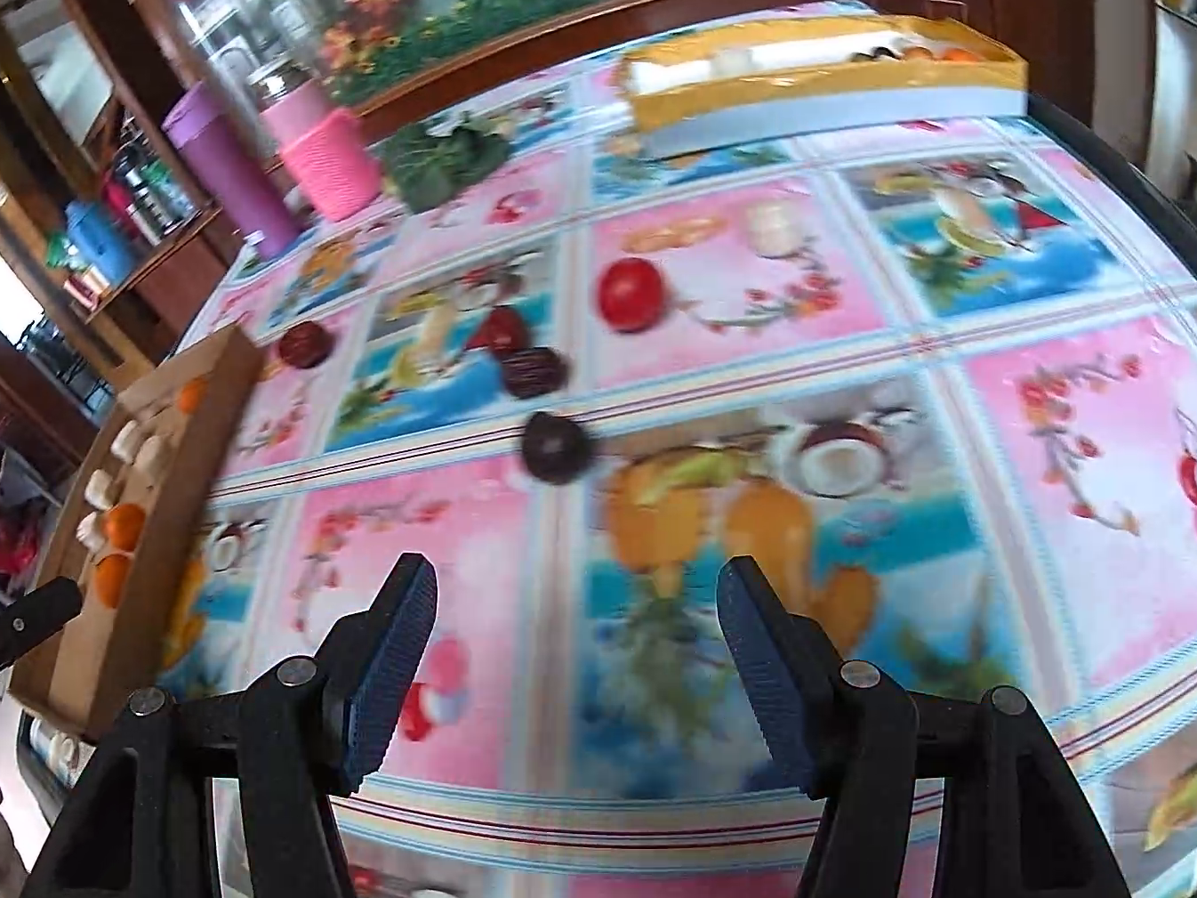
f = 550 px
[request] From this photo, how wide is the red fruit at (629,289)? Round it.
[reply] about 0.03 metres
[request] Please report the distance between the lens and the red fruit at (629,289). Round it.
[reply] about 0.22 metres
